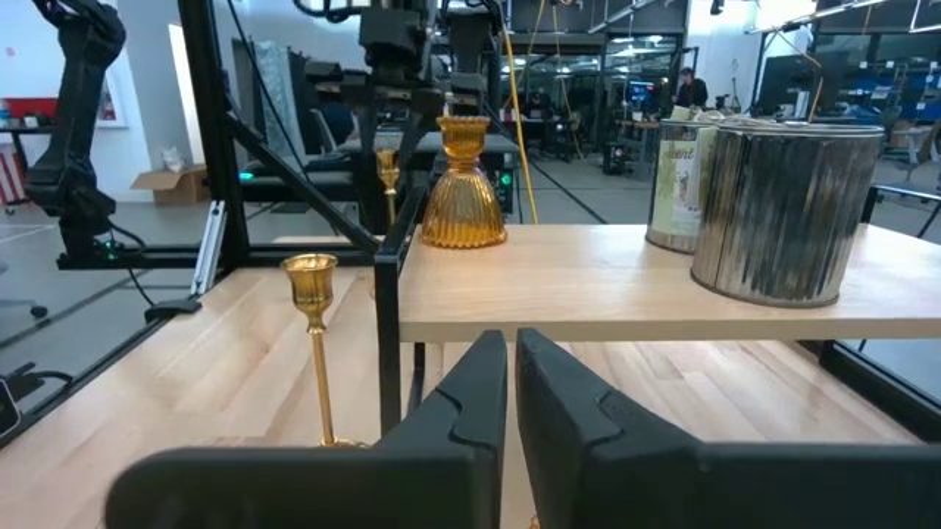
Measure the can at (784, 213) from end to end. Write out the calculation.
Real span ~ 9.5 cm
Endpoints: (767, 305), (801, 123)
Span in the image = sqrt((801 - 767)**2 + (305 - 123)**2) = 185 px
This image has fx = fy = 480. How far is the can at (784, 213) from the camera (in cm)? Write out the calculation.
Depth = focal length * real span / span in the image = 480 * 9.5 / 185 = 24.6 cm
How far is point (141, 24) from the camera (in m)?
3.50
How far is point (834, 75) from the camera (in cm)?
344.6
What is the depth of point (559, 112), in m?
4.09
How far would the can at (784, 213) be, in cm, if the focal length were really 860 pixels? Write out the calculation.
Depth = focal length * real span / span in the image = 860 * 9.5 / 185 = 44.2 cm
